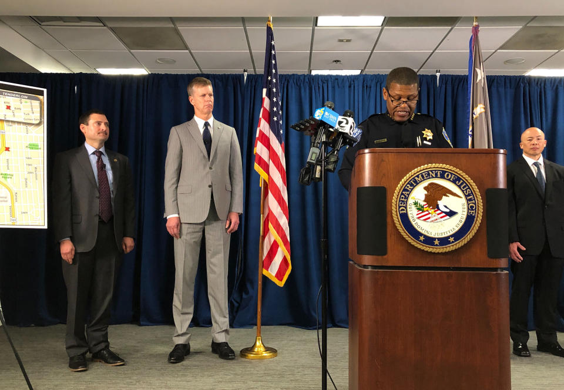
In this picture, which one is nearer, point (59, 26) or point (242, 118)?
point (59, 26)

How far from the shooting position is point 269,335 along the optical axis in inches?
168

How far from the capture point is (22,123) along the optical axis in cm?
244

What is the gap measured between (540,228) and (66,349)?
144 inches

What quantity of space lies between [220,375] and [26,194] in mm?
1546

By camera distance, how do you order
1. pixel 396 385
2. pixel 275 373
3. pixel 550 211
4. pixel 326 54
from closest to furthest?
pixel 396 385 → pixel 275 373 → pixel 550 211 → pixel 326 54

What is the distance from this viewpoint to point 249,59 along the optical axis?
15.5 ft

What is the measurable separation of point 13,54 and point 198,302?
2958mm

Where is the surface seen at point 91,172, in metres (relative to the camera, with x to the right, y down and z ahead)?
(-1.33, -0.16, 3.25)

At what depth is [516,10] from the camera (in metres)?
3.51

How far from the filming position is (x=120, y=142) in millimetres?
5031

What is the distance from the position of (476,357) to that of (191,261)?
7.56ft

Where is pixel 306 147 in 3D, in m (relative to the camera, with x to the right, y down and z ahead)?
(0.27, -0.50, 4.98)

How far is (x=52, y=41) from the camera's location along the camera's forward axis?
4.34m

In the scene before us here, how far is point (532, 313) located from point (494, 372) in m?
3.94

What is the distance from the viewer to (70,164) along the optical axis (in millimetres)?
3223

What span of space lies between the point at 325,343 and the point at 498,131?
3.87 m

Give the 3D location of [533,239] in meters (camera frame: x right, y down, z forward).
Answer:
(1.99, 0.36, 3.71)

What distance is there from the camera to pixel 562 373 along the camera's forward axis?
10.1 ft

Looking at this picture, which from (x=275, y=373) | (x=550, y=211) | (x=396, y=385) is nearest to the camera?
(x=396, y=385)

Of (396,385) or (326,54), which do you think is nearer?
(396,385)

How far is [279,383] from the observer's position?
2773 mm

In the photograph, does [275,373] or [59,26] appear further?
[59,26]
